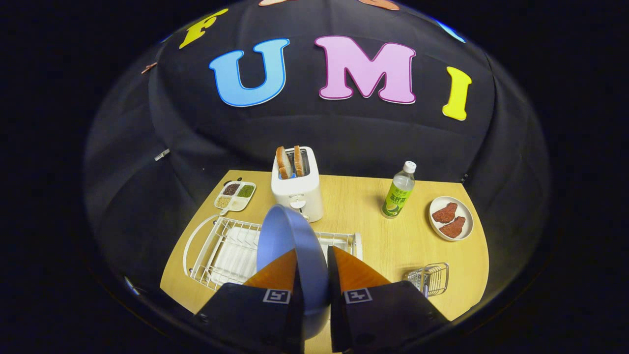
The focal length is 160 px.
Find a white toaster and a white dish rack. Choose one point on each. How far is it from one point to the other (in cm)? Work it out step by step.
White toaster: pixel (298, 190), depth ~ 36.1 cm
White dish rack: pixel (226, 258), depth ~ 35.6 cm
Gap across the image ~ 31.5 cm
Depth gap = 36.1 - 35.6 = 0.5 cm
Distance = sqrt(gap across the image**2 + depth gap**2) = sqrt(31.5**2 + 0.5**2) = 31.5 cm
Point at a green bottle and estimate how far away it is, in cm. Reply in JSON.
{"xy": [403, 183], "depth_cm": 36.0}
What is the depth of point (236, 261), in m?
0.354
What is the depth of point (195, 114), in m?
0.494
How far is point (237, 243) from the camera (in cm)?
39.8
